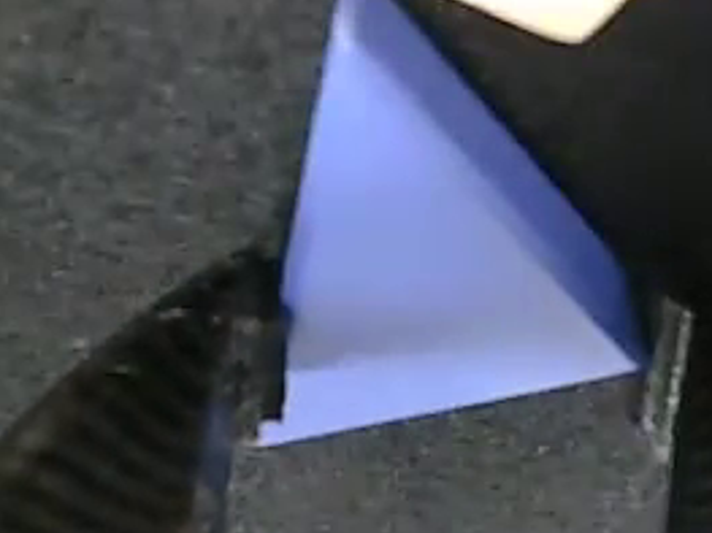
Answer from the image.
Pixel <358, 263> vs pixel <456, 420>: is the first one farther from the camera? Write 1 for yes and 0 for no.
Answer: 0
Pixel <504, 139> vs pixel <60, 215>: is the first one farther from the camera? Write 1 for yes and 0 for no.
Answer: 0
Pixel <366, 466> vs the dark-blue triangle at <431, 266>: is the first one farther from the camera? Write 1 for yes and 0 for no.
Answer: 1
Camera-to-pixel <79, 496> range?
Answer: 9.8 cm from the camera.
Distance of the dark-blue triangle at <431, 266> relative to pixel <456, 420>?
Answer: Best guess: 4.3 cm.
